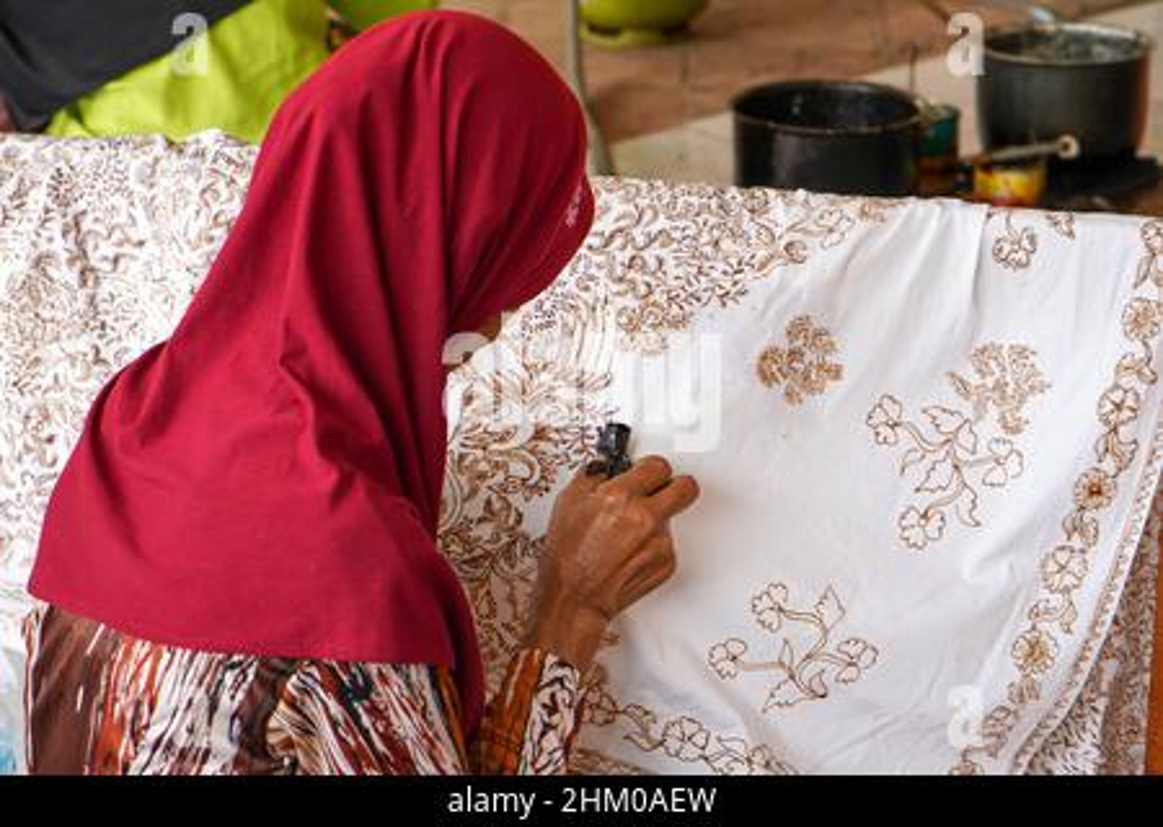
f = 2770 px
Give the depth of the woman located at [334, 453] relative to the camera. Give it in meters. Roughly is fine. Answer: 2.2 meters
Give the depth of the point at [479, 280] relative to the camera. Give it in meters. Roughly is fine. Answer: 2.4 meters
Give the depth of the large cooking pot located at [828, 138] relative to the camera. Give it in meters. Roughly is fine. Answer: 3.5 meters
Give the depth of the point at [926, 223] relative to the camera. Give it in meters. Roughly is fine. Answer: 2.6 meters
